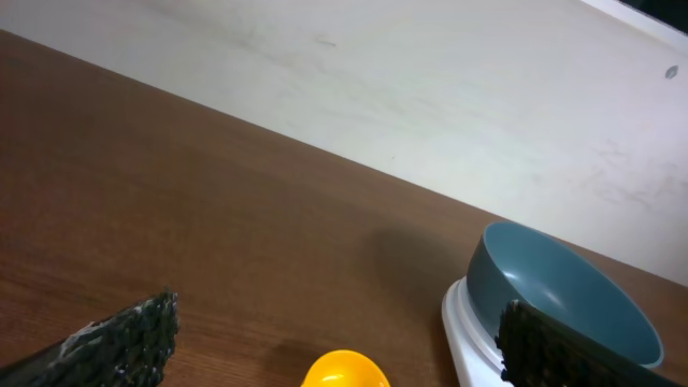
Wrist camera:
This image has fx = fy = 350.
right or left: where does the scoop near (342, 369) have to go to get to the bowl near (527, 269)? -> Right.
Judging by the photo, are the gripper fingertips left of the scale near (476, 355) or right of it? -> Left.
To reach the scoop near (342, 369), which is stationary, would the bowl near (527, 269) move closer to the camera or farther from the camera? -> Closer.
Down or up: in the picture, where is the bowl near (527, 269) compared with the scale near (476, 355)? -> Up.
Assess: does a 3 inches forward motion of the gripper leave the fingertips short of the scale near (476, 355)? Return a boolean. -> True
